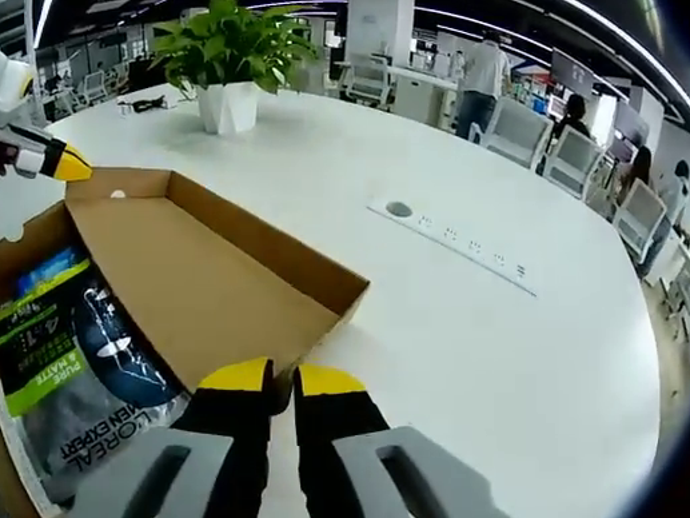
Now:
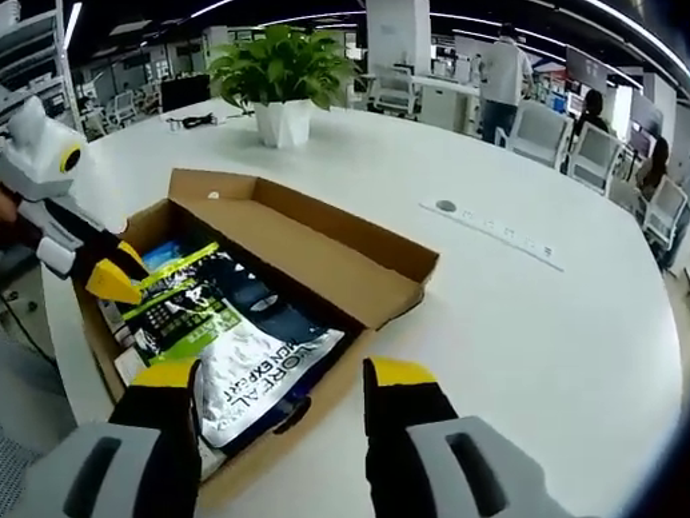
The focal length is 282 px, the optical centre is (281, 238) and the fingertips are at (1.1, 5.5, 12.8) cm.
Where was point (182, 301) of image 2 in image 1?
[40, 332]
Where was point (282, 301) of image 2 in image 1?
[133, 346]
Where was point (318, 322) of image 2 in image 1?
[172, 380]
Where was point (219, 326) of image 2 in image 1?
[63, 370]
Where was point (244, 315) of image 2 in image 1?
[89, 361]
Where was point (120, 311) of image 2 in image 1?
out of view
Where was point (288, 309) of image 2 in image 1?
[137, 359]
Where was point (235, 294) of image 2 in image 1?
[86, 332]
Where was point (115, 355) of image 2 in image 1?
out of view
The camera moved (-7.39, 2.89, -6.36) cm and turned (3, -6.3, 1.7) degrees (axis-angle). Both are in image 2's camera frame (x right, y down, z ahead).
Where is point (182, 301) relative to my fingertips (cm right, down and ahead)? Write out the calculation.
In image 1: (40, 332)
Lens distortion: too large to triangulate
Depth by eye: about 21.6 cm
Right of the camera: about -8.1 cm
Down from the camera: about 5.1 cm
Offset = (right, down, depth) - fingertips = (-8.1, 5.1, 21.6) - (1.1, 5.5, 12.8) = (-9.2, -0.4, 8.8) cm
Would the fingertips close on that exact spot? no
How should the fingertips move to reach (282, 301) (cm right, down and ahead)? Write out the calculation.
In image 1: (133, 346)
Lens distortion: too large to triangulate
Depth by eye: about 21.7 cm
Right of the camera = (x - centre x) * depth / focal length = (282 - 281) * 21.7 / 282 = 0.1 cm
Down from the camera = (y - centre y) * depth / focal length = (301 - 238) * 21.7 / 282 = 4.8 cm
Offset = (right, down, depth) - fingertips = (0.1, 4.8, 21.7) - (1.1, 5.5, 12.8) = (-1.0, -0.7, 8.9) cm
Would the fingertips close on that exact spot? no
